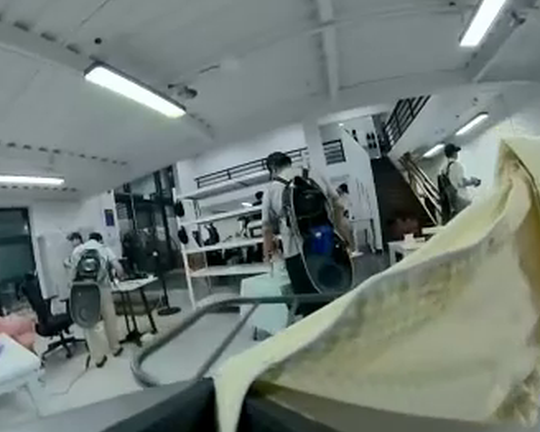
Taking depth into account, point (106, 37) and point (241, 338) are 10.3 feet apart.
From the look of it, point (333, 109) is 11.7 feet from the camera.
From where the picture was taken, point (106, 37) is about 5.1 feet away.
Comparing point (354, 96) with point (66, 112), the nearer to the camera is point (66, 112).
The picture puts point (63, 145) at a depth of 9.4 feet.
